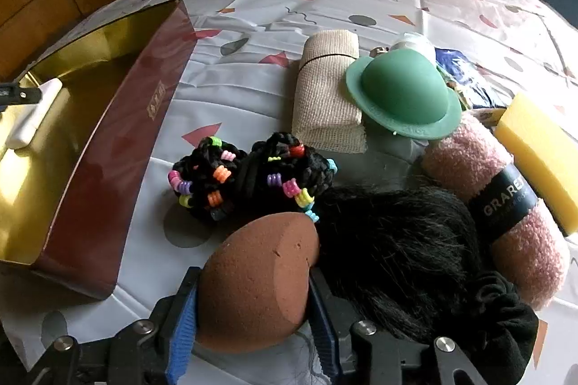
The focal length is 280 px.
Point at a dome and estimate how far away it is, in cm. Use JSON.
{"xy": [403, 91], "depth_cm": 12.3}
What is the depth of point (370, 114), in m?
0.130
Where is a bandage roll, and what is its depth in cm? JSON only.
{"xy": [327, 95], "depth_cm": 14.7}
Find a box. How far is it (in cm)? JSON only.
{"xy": [129, 176], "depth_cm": 15.3}
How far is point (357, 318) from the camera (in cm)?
7.8
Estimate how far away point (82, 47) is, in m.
0.264
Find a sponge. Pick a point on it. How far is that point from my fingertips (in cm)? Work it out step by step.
Where the fingertips would meet: pixel (255, 277), depth ≈ 12.9 cm
Sponge: pixel (260, 280), depth ≈ 8.9 cm
Ahead = object depth − fingertip depth = 8.9 − 12.9 = -4.0 cm
Right of the fingertips ≈ 0.1 cm
Down from the fingertips ≈ -1.0 cm
Straight-line distance = √(ahead² + right² + down²) = √((-4.0)² + 0.1² + (-1.0)²) = 4.1 cm
